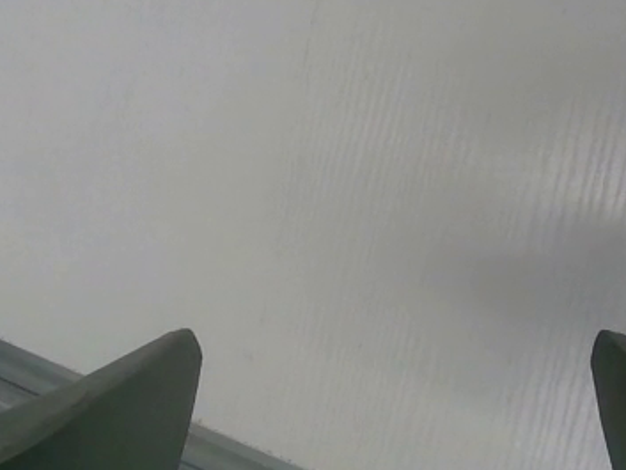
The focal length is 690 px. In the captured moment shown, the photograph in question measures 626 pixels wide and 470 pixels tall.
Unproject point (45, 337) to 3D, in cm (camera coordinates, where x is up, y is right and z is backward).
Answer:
(-6.1, -15.6, -42.5)

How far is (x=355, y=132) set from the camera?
0.318m

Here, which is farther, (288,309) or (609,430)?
(288,309)

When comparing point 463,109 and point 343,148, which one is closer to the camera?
point 463,109

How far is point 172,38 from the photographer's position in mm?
366

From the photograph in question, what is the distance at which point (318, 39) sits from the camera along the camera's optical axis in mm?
325

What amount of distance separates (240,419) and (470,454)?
123 millimetres

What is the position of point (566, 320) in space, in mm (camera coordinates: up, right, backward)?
(-35, 105, -276)

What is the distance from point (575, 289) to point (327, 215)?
11.9 centimetres

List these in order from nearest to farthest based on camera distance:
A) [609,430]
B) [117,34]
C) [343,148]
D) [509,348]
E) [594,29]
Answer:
[609,430], [594,29], [509,348], [343,148], [117,34]

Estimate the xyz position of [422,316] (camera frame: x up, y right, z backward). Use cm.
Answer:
(-3.7, 5.0, -30.7)

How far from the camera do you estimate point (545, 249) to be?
10.98 inches

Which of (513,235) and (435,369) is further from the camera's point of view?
(435,369)

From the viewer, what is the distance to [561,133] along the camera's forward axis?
273 mm

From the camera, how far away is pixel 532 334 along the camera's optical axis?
283mm

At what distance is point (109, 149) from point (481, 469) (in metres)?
0.255

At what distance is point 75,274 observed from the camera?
16.10 inches

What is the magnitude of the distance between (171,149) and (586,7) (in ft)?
0.698

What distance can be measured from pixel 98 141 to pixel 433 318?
21.0 cm

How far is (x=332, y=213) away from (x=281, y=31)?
3.53 inches

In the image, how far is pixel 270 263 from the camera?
34.5cm

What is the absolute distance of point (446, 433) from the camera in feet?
1.000

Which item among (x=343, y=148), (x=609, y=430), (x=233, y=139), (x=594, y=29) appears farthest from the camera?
(x=233, y=139)
